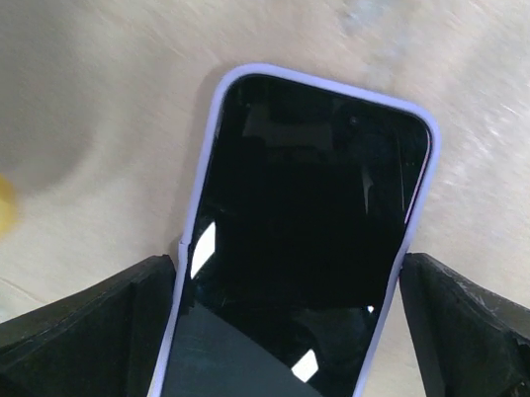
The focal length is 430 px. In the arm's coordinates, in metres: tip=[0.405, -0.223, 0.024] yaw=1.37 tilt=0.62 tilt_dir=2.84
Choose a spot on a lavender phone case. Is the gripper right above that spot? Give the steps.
Lavender phone case: at (302, 248)
Spot straight below the gripper: (289, 259)
Error right in the picture ≈ 0.004 m
Error up in the picture ≈ 0.004 m
Picture right, in the arm's axes = (cos(yaw), sin(yaw)) = (cos(1.37), sin(1.37)) = (0.199, 0.980)
Picture up, in the arm's axes = (-sin(yaw), cos(yaw)) = (-0.980, 0.199)
Move = error right * picture right + error up * picture up = 0.004 * (0.199, 0.980) + 0.004 * (-0.980, 0.199) = (-0.003, 0.005) m
Goal = tip + move = (0.405, -0.223) + (-0.003, 0.005) = (0.402, -0.218) m
Distance to move = sqrt((-0.003)^2 + 0.005^2) = 0.006 m
Lined up (within 0.02 m)? 0.006 < 0.02, so yes
